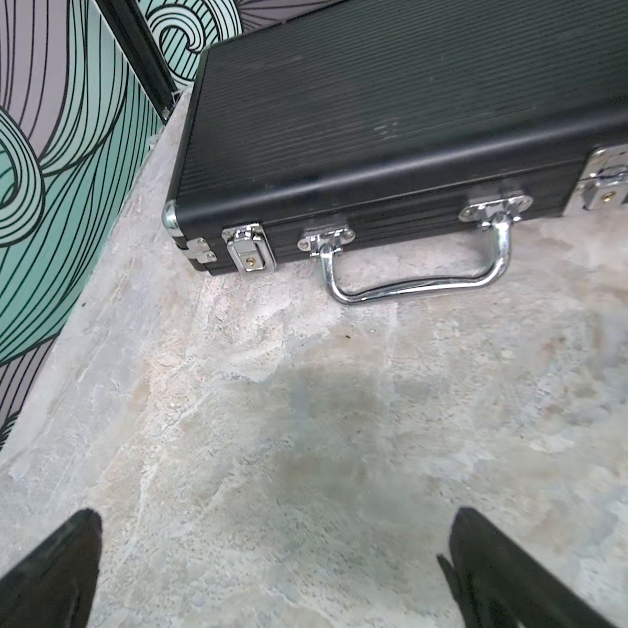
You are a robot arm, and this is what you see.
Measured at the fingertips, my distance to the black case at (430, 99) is 8.6 in.
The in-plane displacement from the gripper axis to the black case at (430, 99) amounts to 3.5 in to the right and 4.0 in up.
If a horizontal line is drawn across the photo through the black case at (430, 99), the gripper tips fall below it.
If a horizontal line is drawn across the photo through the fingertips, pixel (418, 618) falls below it.
